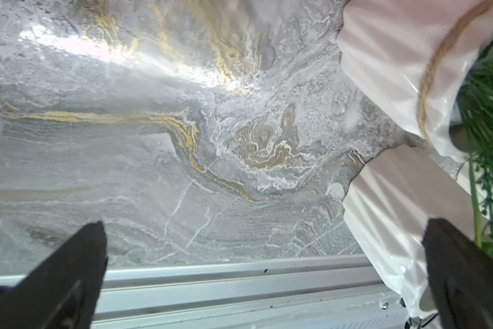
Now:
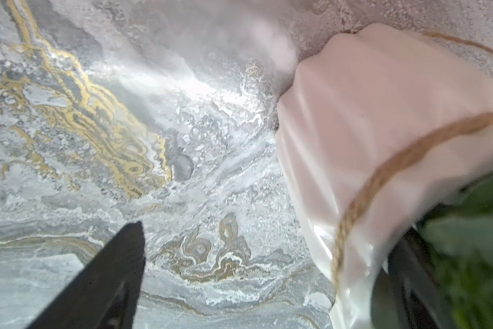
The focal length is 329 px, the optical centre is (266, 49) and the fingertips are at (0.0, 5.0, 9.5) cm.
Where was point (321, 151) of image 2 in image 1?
[409, 20]
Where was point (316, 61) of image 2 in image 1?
out of view
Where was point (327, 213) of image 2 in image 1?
[418, 56]
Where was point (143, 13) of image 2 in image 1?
out of view
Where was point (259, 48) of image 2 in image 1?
out of view
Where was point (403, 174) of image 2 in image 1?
[481, 17]
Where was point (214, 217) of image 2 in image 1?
[280, 106]
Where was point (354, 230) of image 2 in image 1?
[445, 57]
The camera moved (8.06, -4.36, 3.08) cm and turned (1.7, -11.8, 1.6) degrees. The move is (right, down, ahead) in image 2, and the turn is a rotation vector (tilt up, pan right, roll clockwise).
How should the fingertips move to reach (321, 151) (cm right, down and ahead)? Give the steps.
Same point in image 1: (409, 20)
Lens distortion: small
Without the rotation = (409, 20) rotated by (-1.7, 11.8, -1.6) degrees = (497, 21)
Parallax in x = 497 - 321 = 176 px
Pixels from centre = 497 - 266 = 231 px
Depth = (focal length · move right - pixels from centre · move ahead) / parallax = (329 · 8.06 - 231 · 3.08) / 176 = (2651.74 - 711.48) / 176 = 1940.26 / 176 = 11.0 cm
Right of the camera ≈ 1.8 cm
Down from the camera ≈ 3.2 cm
Offset = (right, down, depth) - fingertips = (1.8, 3.2, 11.0) - (0.0, 5.0, 9.5) = (1.8, -1.8, 1.5) cm
Between the fingers? no
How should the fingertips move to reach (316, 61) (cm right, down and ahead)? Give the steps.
Same point in image 1: out of view, so can't triangulate
Depth by eye ≈ 14.1 cm
Right of the camera = (x - centre x) · depth / focal length = (316 - 266) · 14.1 / 329 = 2.1 cm
Down from the camera = (y - centre y) · depth / focal length = (61 - 49) · 14.1 / 329 = 0.5 cm
Offset = (right, down, depth) - fingertips = (2.1, 0.5, 14.1) - (0.0, 5.0, 9.5) = (2.1, -4.5, 4.6) cm
Between the fingers? no
